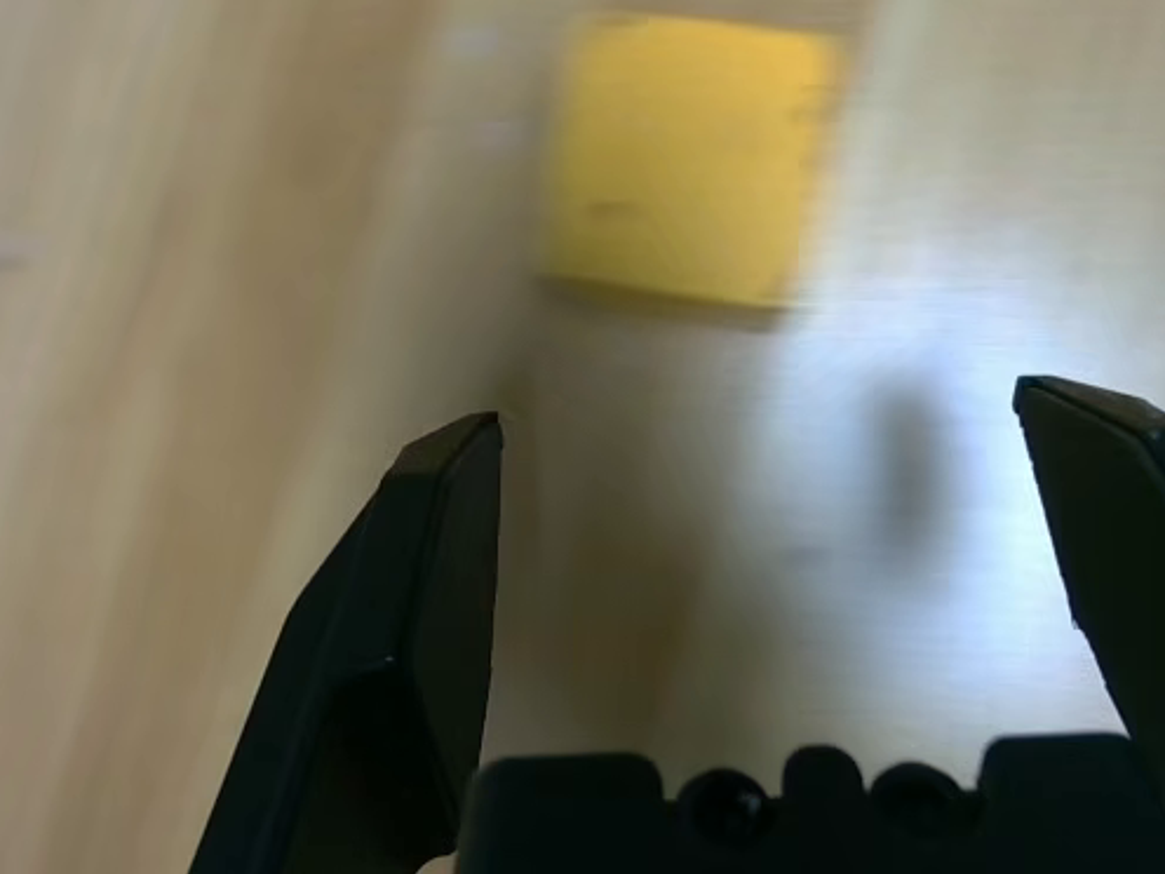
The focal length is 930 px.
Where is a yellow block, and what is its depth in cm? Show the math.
Location: (691, 120)
Opposite edges: (668, 295), (709, 23)
Size in the image = sqrt((709 - 668)**2 + (295 - 23)**2) = 275 px
Physical size ~ 4.8 cm
Distance from the camera = focal length * physical size / size in the image = 930 * 4.8 / 275 = 16.2 cm
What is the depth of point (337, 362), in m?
0.174
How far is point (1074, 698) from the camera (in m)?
0.160
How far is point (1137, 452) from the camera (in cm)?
9.3
